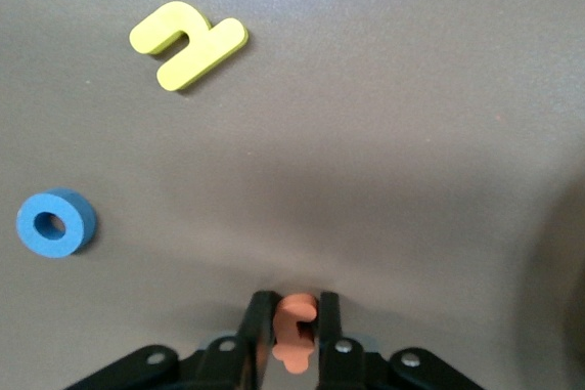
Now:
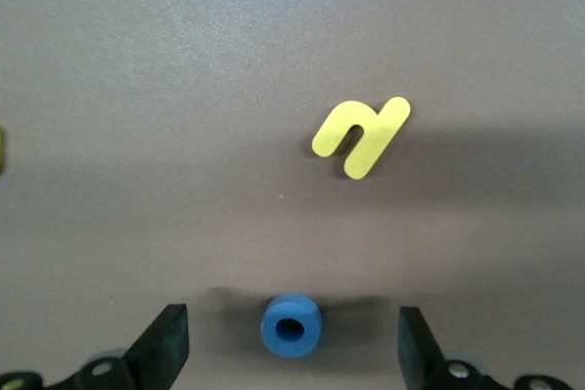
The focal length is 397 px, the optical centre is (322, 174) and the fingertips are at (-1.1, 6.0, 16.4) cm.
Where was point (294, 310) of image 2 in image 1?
[60, 207]
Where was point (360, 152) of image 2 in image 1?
[179, 62]
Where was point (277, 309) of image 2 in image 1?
[42, 200]
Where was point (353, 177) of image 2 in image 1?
[164, 87]
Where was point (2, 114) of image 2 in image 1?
out of view
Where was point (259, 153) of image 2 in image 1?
[75, 24]
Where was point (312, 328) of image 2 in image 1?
[76, 230]
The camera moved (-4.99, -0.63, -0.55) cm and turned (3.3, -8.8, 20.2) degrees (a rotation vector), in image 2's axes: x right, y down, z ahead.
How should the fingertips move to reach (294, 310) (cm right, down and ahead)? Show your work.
Same point in image 1: (60, 207)
Lens distortion: small
Without the rotation = (60, 207) rotated by (-3.3, 8.8, -20.2) degrees = (165, 299)
Disparity in x = 165 - 294 = -129 px
Pixels from centre = 165 - 322 = -157 px
Depth = (focal length * move right - pixels from centre * move ahead) / disparity = (397 * (-4.99) - (-157) * (-0.55)) / (-129) = (-1981.03 - 86.35) / (-129) = -2067.38 / (-129) = 16.0 cm
Right of the camera = (x - centre x) * depth / focal length = (294 - 322) * 16.0 / 397 = -1.1 cm
Down from the camera = (y - centre y) * depth / focal length = (310 - 174) * 16.0 / 397 = 5.5 cm
Offset = (right, down, depth) - fingertips = (-1.1, 5.5, 16.0) - (-1.1, 6.0, 16.4) = (0.0, -0.5, -0.4) cm
Would the fingertips close on that exact spot? yes
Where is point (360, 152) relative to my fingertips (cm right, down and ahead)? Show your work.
Same point in image 1: (179, 62)
Lens distortion: small
Without the rotation = (179, 62) rotated by (-3.3, 8.8, -20.2) degrees = (221, 133)
Disparity in x = 221 - 360 = -139 px
Pixels from centre = 221 - 322 = -101 px
Depth = (focal length * move right - pixels from centre * move ahead) / disparity = (397 * (-4.99) - (-101) * (-0.55)) / (-139) = (-1981.03 - 55.55) / (-139) = -2036.58 / (-139) = 14.7 cm
Right of the camera = (x - centre x) * depth / focal length = (360 - 322) * 14.7 / 397 = 1.4 cm
Down from the camera = (y - centre y) * depth / focal length = (152 - 174) * 14.7 / 397 = -0.8 cm
Offset = (right, down, depth) - fingertips = (1.4, -0.8, 14.7) - (-1.1, 6.0, 16.4) = (2.5, -6.8, -1.7) cm
Would the fingertips close on that exact spot? no
